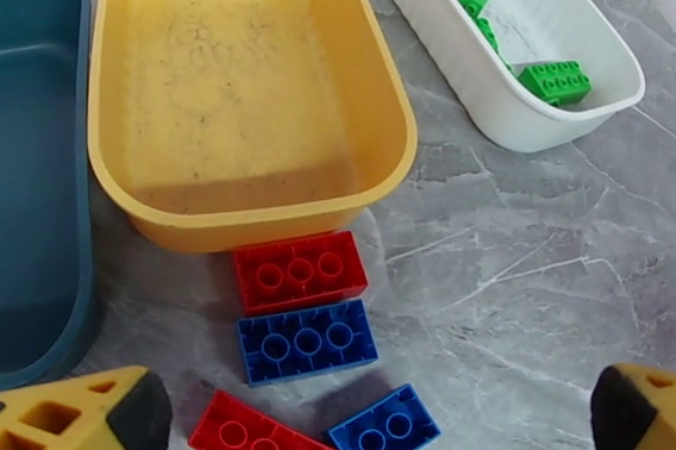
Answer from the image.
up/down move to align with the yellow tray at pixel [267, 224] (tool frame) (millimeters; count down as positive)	44
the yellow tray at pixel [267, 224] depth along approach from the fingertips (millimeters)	122
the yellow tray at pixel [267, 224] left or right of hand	left
